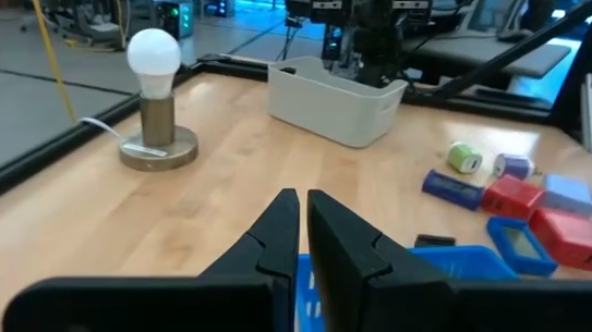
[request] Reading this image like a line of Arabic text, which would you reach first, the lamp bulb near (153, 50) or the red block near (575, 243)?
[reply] the red block
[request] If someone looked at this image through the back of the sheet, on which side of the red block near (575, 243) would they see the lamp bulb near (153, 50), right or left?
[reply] right
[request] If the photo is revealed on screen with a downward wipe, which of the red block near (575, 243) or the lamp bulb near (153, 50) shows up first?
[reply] the lamp bulb
